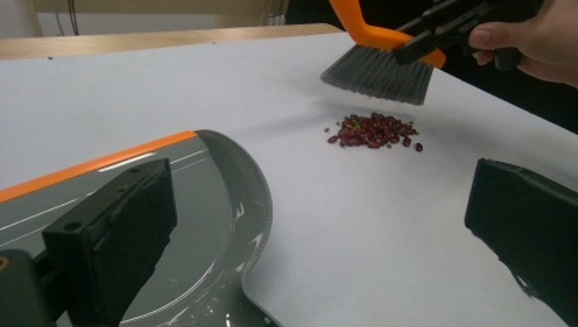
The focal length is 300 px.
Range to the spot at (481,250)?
I'd estimate 23.8cm.
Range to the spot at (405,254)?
I'd estimate 21.9cm.
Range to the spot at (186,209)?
I'd estimate 20.4cm.
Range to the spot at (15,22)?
I'd estimate 118.7cm.
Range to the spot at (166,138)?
I'd estimate 25.1cm.
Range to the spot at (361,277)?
I'd estimate 19.6cm.
